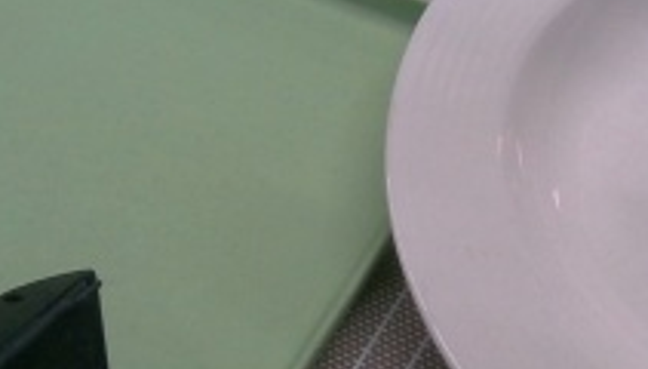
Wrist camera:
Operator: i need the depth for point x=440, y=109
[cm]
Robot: From the viewpoint of this photo, point x=440, y=109 is 17.9cm away.
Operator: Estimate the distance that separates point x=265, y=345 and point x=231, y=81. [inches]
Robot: The vector from point x=265, y=345 to point x=231, y=81 has a length of 3.8in.
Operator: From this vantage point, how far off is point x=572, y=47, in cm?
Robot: The camera sees point x=572, y=47 at a depth of 19.4cm.
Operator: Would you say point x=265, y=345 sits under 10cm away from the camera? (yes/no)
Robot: no
